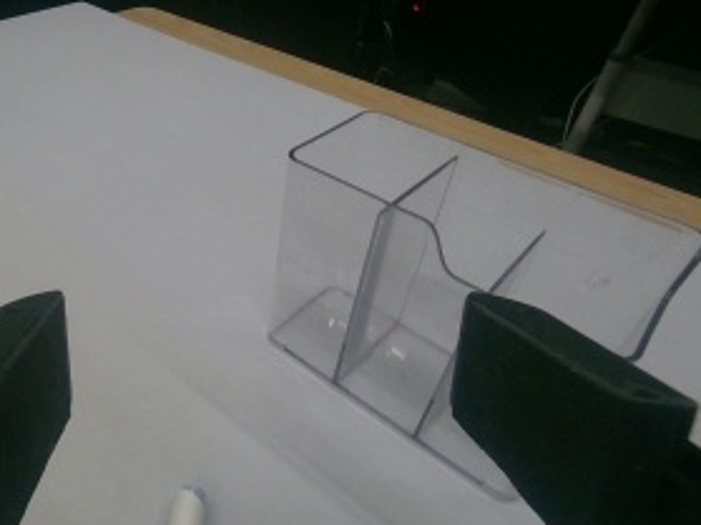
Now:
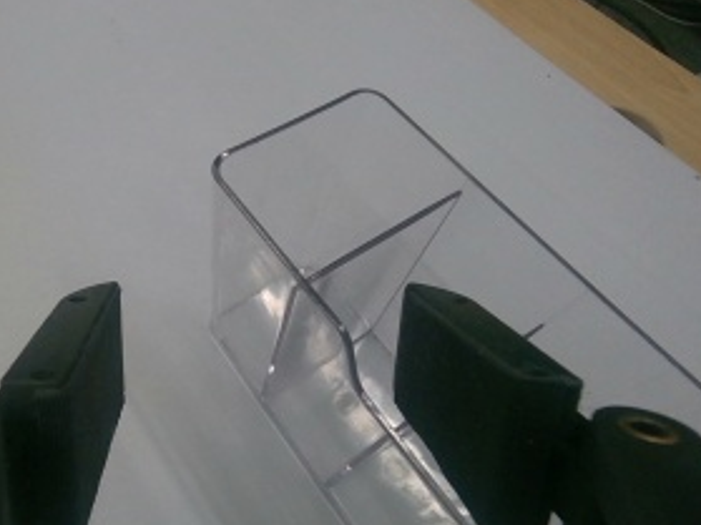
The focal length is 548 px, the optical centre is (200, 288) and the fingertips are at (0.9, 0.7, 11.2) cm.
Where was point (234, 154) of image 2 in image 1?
[302, 147]
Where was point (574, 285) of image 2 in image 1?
[567, 188]
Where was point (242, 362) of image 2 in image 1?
[309, 359]
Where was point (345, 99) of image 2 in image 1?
[359, 116]
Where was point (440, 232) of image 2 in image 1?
[453, 180]
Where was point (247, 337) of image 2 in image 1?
[312, 337]
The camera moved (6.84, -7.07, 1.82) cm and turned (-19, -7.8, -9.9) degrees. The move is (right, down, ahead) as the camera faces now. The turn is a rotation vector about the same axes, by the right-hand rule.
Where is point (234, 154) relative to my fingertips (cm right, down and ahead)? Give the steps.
Same point in image 1: (302, 147)
Lens distortion: small
Without the rotation = (302, 147) rotated by (19, 7.8, 9.9) degrees = (451, -52)
Shift in x = 451 - 234 = 217 px
Pixels from centre = 451 - 200 = 251 px
Depth = (focal length * move right - pixels from centre * move ahead) / shift = (548 * 6.84 - 251 * 1.82) / 217 = (3748.32 - 456.82) / 217 = 3291.5 / 217 = 15.2 cm
Right of the camera = (x - centre x) * depth / focal length = (234 - 200) * 15.2 / 548 = 0.9 cm
Down from the camera = (y - centre y) * depth / focal length = (154 - 288) * 15.2 / 548 = -3.7 cm
From the fingertips = (right, down, depth) - fingertips = (0.9, -3.7, 15.2) - (0.9, 0.7, 11.2) = (0.0, -4.4, 4.0) cm
Between the fingers? no
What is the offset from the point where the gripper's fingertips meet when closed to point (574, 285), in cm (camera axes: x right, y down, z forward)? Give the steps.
Same point in image 1: (567, 188)
Lens distortion: small
Without the rotation = (567, 188) rotated by (19, 7.8, 9.9) degrees = (772, 47)
Shift in y = 47 - 285 = -238 px
Pixels from centre = 47 - 288 = -241 px
Depth = (focal length * move down - pixels from centre * move ahead) / shift = (548 * (-7.07) - (-241) * 1.82) / (-238) = (-3874.36 - (-438.62)) / (-238) = -3435.74 / (-238) = 14.4 cm
Right of the camera = (x - centre x) * depth / focal length = (574 - 200) * 14.4 / 548 = 9.8 cm
Down from the camera = (y - centre y) * depth / focal length = (285 - 288) * 14.4 / 548 = -0.1 cm
From the fingertips = (right, down, depth) - fingertips = (9.8, -0.1, 14.4) - (0.9, 0.7, 11.2) = (8.9, -0.8, 3.2) cm
Between the fingers? no
